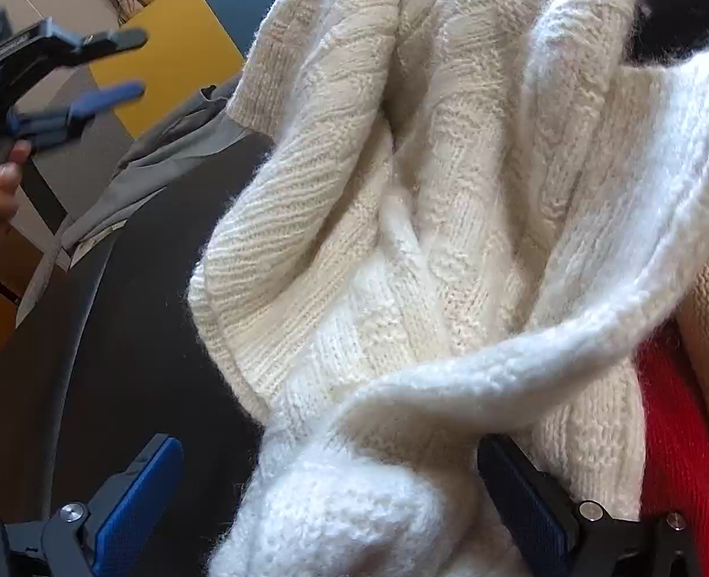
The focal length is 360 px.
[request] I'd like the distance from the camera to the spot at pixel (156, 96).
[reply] It's roughly 764 mm from the lens.
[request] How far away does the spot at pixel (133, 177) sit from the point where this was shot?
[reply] I'd say 712 mm.
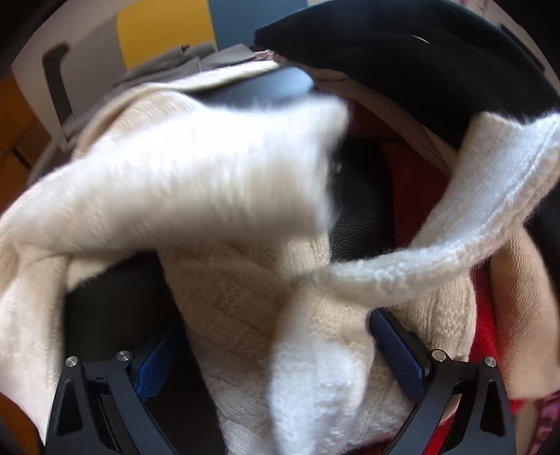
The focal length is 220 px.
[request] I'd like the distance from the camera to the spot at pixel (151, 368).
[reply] It's roughly 61 mm from the lens.
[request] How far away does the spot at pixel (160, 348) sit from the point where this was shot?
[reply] I'd say 73 mm.
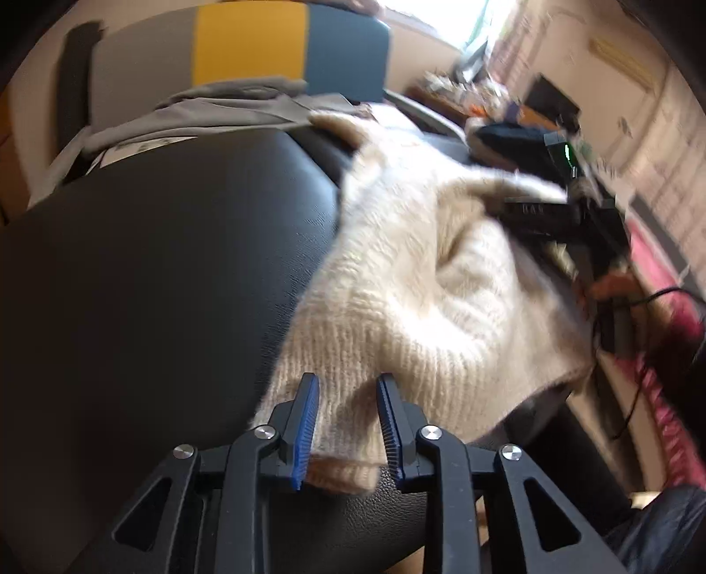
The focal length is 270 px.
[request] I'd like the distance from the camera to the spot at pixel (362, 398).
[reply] It's roughly 112 mm from the lens.
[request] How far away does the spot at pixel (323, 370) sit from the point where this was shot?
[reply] I'd say 116 mm.
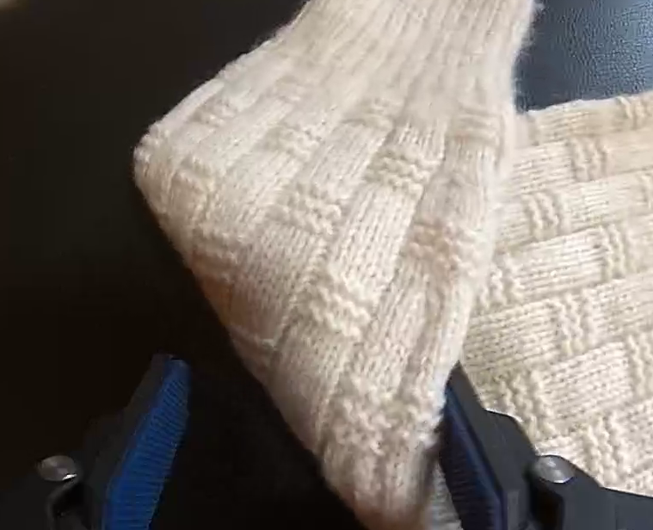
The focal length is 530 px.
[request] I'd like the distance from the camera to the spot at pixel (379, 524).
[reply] It's roughly 102 mm from the lens.
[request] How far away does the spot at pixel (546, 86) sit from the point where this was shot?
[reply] I'd say 166 mm.
